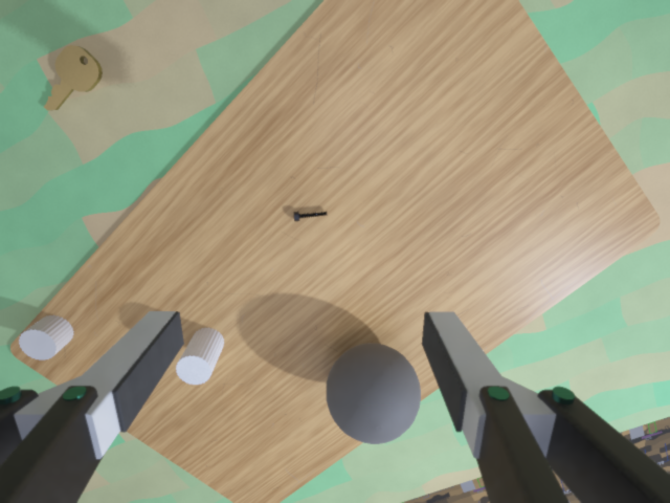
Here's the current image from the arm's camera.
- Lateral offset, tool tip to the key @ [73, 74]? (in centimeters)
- Centering the tool tip on the key @ [73, 74] calls for a sideways translation of 11.9 centimetres left.
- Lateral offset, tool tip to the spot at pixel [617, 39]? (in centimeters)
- Centering the tool tip on the spot at pixel [617, 39] calls for a sideways translation of 15.5 centimetres right.
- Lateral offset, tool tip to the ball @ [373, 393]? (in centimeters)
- Centering the tool tip on the ball @ [373, 393] calls for a sideways translation of 3.2 centimetres right.
